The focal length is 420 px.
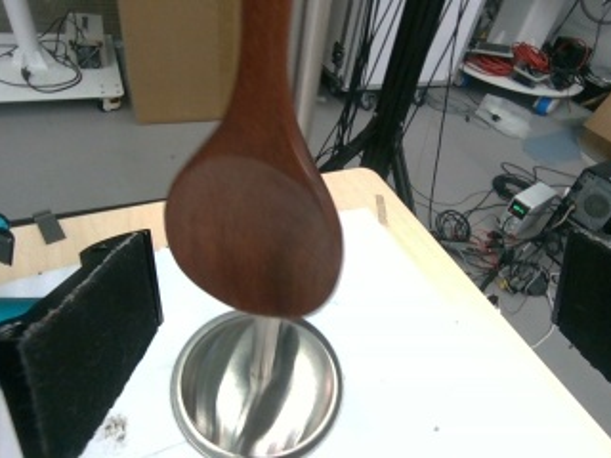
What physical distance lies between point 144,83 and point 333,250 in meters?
1.726

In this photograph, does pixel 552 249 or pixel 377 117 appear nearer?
pixel 377 117

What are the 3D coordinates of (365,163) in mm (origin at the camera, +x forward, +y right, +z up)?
(1492, 217, 237)

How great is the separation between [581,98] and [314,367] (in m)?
3.003

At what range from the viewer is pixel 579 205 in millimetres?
1379

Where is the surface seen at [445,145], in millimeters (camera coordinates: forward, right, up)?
(2020, 688, 407)

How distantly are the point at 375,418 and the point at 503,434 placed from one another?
11.5cm

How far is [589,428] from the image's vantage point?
14.83 inches

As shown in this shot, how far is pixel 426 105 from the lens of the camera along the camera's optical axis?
231.8 cm

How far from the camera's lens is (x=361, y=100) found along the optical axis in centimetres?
218.0

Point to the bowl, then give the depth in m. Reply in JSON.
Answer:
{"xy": [226, 390], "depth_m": 0.349}

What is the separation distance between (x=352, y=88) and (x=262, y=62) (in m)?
1.158

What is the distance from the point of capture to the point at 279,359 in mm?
372

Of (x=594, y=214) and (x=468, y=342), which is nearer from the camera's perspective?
(x=468, y=342)

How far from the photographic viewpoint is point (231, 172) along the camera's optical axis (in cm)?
14.1

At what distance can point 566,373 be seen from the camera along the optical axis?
1.190m

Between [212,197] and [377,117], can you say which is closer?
[212,197]

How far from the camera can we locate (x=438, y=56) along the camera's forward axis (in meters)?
2.124
